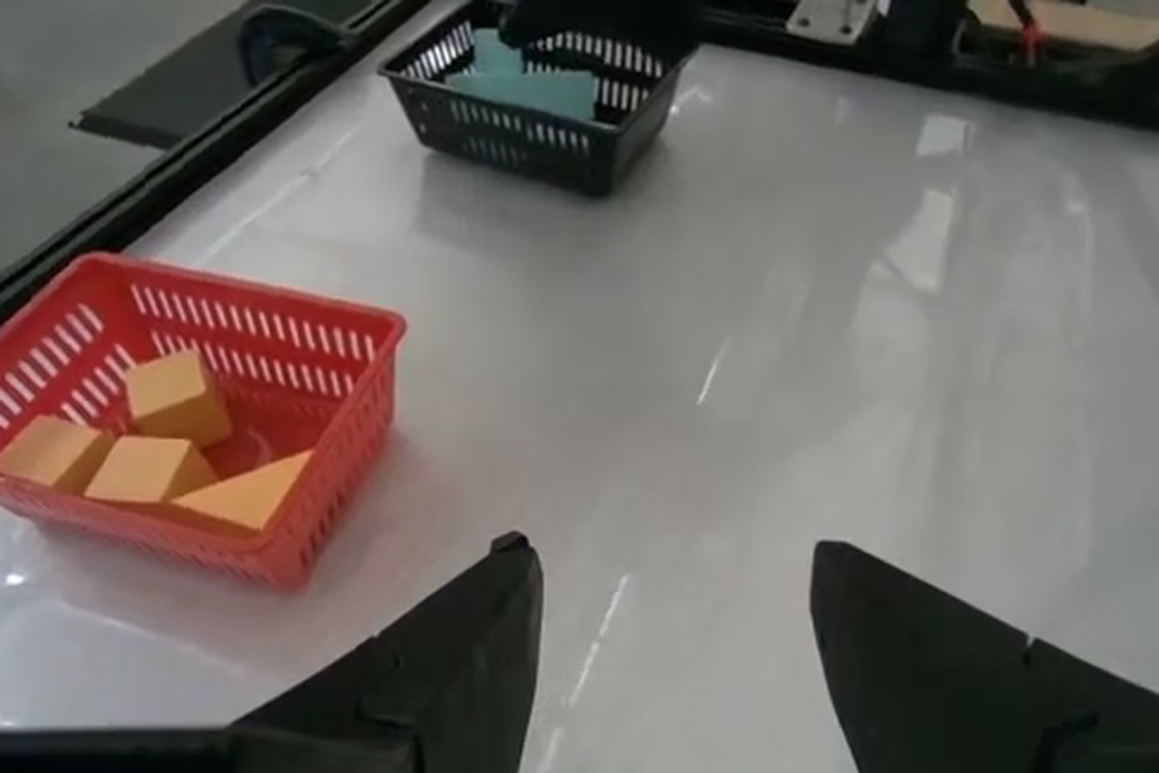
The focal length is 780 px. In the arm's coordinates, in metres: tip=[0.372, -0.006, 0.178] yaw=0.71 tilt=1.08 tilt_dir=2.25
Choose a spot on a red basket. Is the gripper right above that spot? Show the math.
Red basket: at (318, 514)
Where the gripper would land: below the image
Gap right in the image ≈ -0.110 m
Gap up in the image ≈ 0.111 m
Image right, in the arm's axes = (cos(yaw), sin(yaw)) = (cos(0.71), sin(0.71)) = (0.758, 0.652)
Image up, in the arm's axes = (-sin(yaw), cos(yaw)) = (-0.652, 0.758)
Move = gap right · image right + gap up · image up = -0.110 · (0.758, 0.652) + 0.111 · (-0.652, 0.758) = (-0.156, 0.012) m
Goal = tip + move = (0.372, -0.006) + (-0.156, 0.012) = (0.216, 0.006) m
Length of the move = √((-0.156)² + 0.012²) = 0.156 m
Lined up (within 0.02 m)? 0.156 ≥ 0.02, so no
